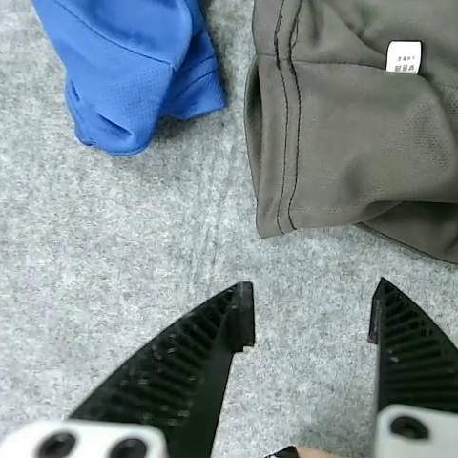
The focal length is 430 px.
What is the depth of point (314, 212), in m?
0.21
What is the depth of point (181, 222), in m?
0.23
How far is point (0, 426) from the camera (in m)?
0.26
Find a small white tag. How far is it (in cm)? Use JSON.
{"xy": [403, 54], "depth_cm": 20.7}
